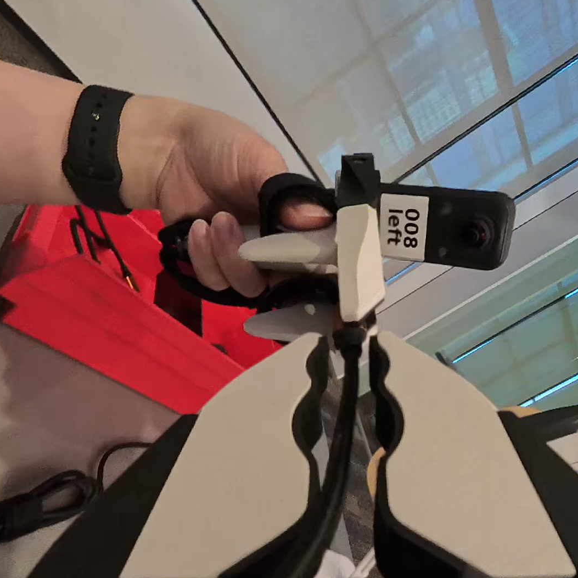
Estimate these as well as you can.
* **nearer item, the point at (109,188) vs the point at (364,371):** the point at (109,188)
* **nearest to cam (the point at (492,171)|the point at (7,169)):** the point at (7,169)
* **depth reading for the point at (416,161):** 3.19 meters
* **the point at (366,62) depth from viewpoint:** 2.83 meters
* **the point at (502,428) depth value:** 0.08 meters
